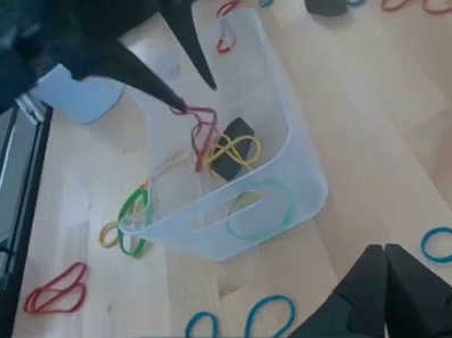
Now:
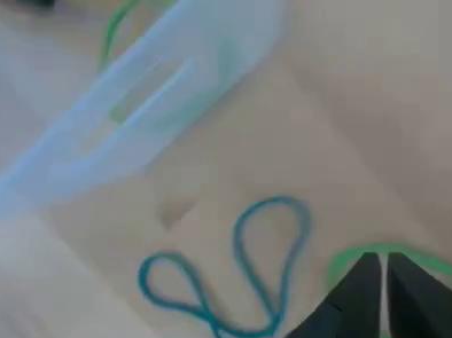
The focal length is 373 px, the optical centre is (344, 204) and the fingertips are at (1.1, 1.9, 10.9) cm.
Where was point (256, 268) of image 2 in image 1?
[252, 337]
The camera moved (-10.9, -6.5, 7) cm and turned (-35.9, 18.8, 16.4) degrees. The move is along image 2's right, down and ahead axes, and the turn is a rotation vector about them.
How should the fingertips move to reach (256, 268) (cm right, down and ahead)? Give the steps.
Same point in image 1: (252, 337)
Lens distortion: small
Without the rotation = (252, 337) rotated by (35.9, -18.8, -16.4) degrees = (123, 140)
Disparity in x = 123 - 256 = -133 px
Pixels from centre = 123 - 344 = -221 px
Depth = (focal length × move right - pixels from centre × move ahead) / disparity = (373 × (-10.9) - (-221) × 7) / (-133) = (-4065.7 - (-1547)) / (-133) = -2518.7 / (-133) = 18.9 cm
Right of the camera = (x - centre x) × depth / focal length = (256 - 344) × 18.9 / 373 = -4.5 cm
Down from the camera = (y - centre y) × depth / focal length = (268 - 204) × 18.9 / 373 = 3.2 cm
Offset = (right, down, depth) - fingertips = (-4.5, 3.2, 18.9) - (1.1, 1.9, 10.9) = (-5.6, 1.3, 8.0) cm
Would closing now pinch that exact spot? no
